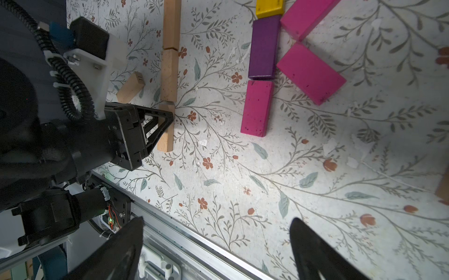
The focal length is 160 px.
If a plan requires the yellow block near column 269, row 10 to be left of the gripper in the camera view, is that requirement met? no
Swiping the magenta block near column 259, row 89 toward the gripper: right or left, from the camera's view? left
